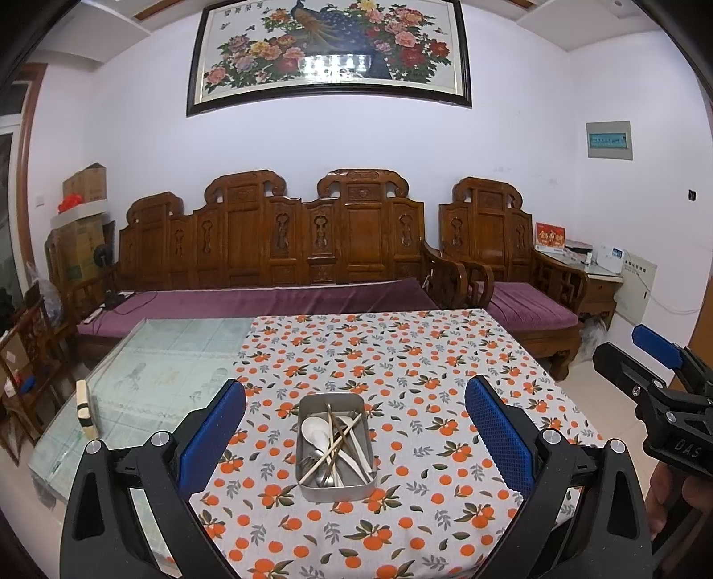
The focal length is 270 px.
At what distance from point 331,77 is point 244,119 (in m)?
0.578

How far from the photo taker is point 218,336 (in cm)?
80.2

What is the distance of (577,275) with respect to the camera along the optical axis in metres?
1.147

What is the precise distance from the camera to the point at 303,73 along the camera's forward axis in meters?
1.179

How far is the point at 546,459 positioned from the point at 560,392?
27.07 inches

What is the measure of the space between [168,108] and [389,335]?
1.988m

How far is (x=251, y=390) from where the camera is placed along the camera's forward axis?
1.912 ft

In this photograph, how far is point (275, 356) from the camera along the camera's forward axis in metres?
0.711

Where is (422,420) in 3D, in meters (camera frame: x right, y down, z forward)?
(0.135, 0.238, 0.507)

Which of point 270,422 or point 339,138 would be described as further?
point 339,138

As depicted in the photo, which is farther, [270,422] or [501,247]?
[501,247]

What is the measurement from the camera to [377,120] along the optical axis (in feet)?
4.408

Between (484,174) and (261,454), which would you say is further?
(484,174)

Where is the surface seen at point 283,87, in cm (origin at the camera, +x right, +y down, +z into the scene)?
(-42.8, -128.1, 120.9)

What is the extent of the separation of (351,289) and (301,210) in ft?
1.776

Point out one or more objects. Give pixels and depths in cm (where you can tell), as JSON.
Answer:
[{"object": "white spoon", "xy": [313, 431], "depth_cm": 45.5}, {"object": "small cream block", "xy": [86, 408]}, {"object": "metal tin", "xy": [335, 493], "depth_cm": 33.1}, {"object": "orange-patterned tablecloth", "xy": [401, 356], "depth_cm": 71.5}, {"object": "carved wooden bench", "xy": [276, 250], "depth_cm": 150.7}, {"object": "pale mat", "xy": [147, 374], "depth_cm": 59.5}]

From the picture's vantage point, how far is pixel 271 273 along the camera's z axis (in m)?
1.522

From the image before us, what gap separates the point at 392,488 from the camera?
1.207 ft
